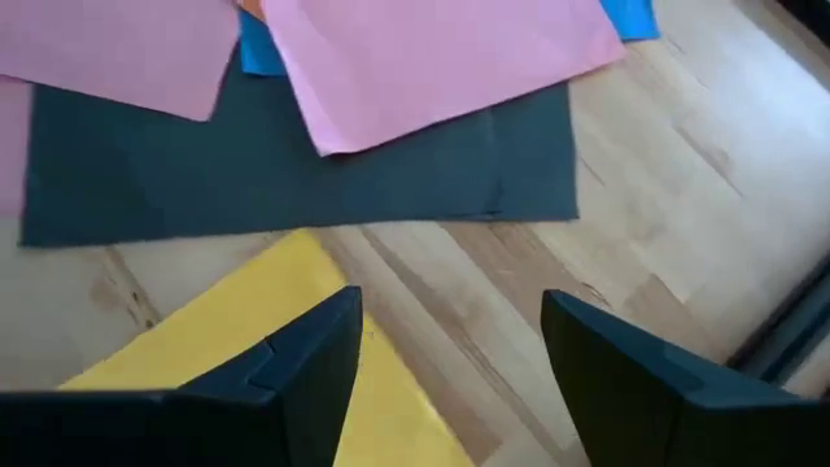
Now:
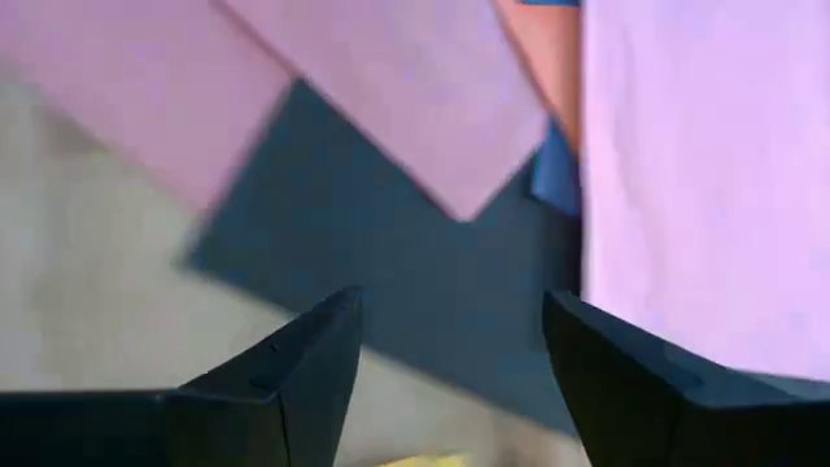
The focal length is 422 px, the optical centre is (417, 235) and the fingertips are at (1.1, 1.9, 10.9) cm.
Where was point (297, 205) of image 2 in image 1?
[81, 169]
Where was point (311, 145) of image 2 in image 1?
[69, 123]
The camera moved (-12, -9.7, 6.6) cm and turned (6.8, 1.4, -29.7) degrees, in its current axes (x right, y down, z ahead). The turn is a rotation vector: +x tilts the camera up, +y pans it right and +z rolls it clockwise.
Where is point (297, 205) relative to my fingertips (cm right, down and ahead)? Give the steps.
Same point in image 1: (81, 169)
Lens distortion: small
Without the rotation = (81, 169) rotated by (-6.8, -1.4, 29.7) degrees = (140, 60)
Disparity in x = 140 − 297 = -157 px
Pixels from centre = 140 − 417 = -277 px
Depth = (focal length × move right − pixels from centre × move ahead) ÷ disparity = (422 × (-12) − (-277) × 6.6) ÷ (-157) = (-5064 − (-1828.2)) ÷ (-157) = -3235.8 ÷ (-157) = 20.6 cm
Right of the camera = (x − centre x) × depth ÷ focal length = (297 − 417) × 20.6 ÷ 422 = -5.9 cm
Down from the camera = (y − centre y) × depth ÷ focal length = (205 − 235) × 20.6 ÷ 422 = -1.5 cm
From the fingertips = (right, down, depth) − fingertips = (-5.9, -1.5, 20.6) − (1.1, 1.9, 10.9) = (-7.0, -3.4, 9.7) cm
Between the fingers? no
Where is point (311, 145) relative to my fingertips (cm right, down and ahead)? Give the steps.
Same point in image 1: (69, 123)
Lens distortion: small
Without the rotation = (69, 123) rotated by (-6.8, -1.4, 29.7) degrees = (155, 18)
Disparity in x = 155 − 311 = -156 px
Pixels from centre = 155 − 417 = -262 px
Depth = (focal length × move right − pixels from centre × move ahead) ÷ disparity = (422 × (-12) − (-262) × 6.6) ÷ (-156) = (-5064 − (-1729.2)) ÷ (-156) = -3334.8 ÷ (-156) = 21.4 cm
Right of the camera = (x − centre x) × depth ÷ focal length = (311 − 417) × 21.4 ÷ 422 = -5.4 cm
Down from the camera = (y − centre y) × depth ÷ focal length = (145 − 235) × 21.4 ÷ 422 = -4.6 cm
From the fingertips = (right, down, depth) − fingertips = (-5.4, -4.6, 21.4) − (1.1, 1.9, 10.9) = (-6.5, -6.5, 10.5) cm
Between the fingers? no
